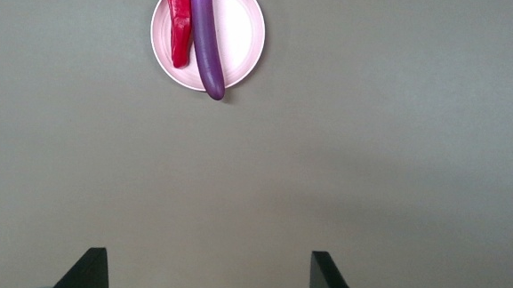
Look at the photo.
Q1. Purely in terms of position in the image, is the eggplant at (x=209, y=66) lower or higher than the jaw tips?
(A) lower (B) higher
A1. B

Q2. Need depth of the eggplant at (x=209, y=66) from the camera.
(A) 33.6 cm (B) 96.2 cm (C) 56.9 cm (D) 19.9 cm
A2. C

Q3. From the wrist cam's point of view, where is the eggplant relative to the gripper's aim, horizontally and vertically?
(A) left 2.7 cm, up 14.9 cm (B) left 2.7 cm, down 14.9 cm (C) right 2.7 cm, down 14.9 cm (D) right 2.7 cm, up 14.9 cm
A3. A

